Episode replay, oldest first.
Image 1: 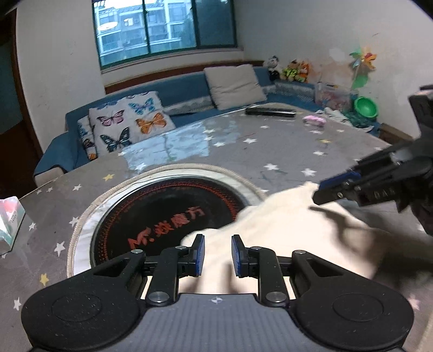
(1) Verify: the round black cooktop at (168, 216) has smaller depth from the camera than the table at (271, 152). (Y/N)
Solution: Y
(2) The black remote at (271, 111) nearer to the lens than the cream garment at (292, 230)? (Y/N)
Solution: N
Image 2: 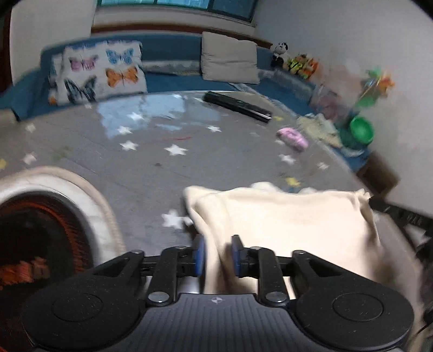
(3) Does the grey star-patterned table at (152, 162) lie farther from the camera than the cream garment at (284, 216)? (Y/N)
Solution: Y
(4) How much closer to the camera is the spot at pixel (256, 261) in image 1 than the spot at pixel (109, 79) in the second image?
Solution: 878 mm
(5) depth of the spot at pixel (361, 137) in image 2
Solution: Approx. 1343 mm
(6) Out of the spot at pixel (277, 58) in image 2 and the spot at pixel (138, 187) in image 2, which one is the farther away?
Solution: The spot at pixel (277, 58) in image 2
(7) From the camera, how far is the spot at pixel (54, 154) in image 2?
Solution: Approx. 229 mm
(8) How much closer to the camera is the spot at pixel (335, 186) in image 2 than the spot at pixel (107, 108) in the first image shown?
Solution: 955 mm
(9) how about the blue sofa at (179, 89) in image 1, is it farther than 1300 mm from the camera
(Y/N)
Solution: Y
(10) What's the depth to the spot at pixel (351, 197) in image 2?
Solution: Approx. 260 mm
